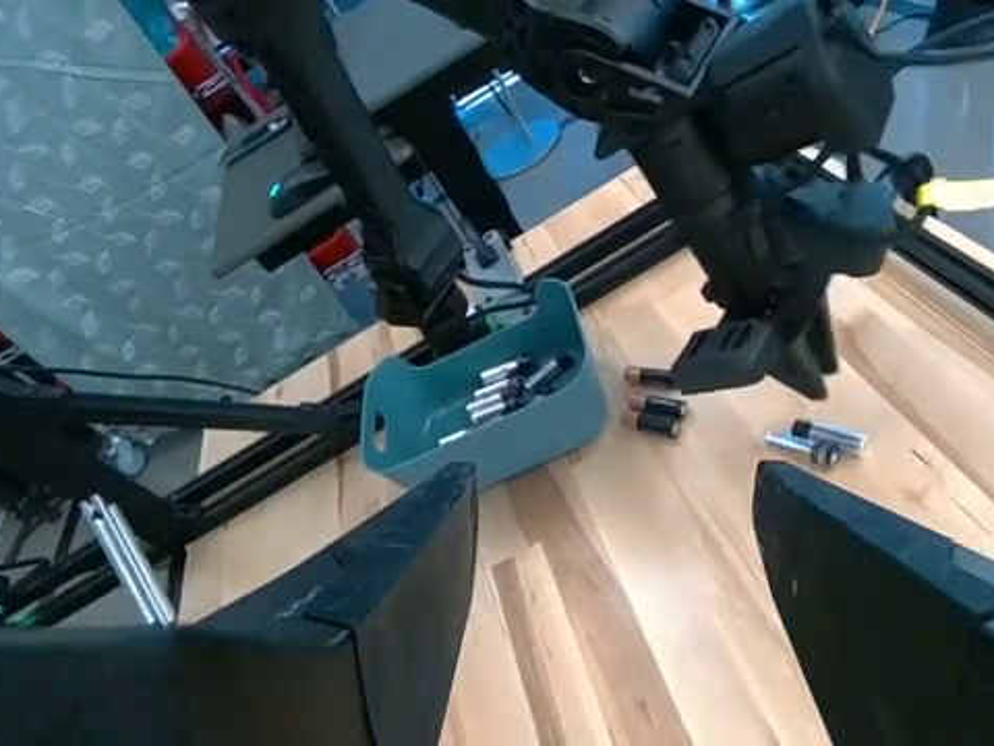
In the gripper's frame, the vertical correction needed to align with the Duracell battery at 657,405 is 15.7 cm down.
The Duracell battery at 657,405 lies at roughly 53.6 cm from the camera.
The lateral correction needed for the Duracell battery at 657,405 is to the right.
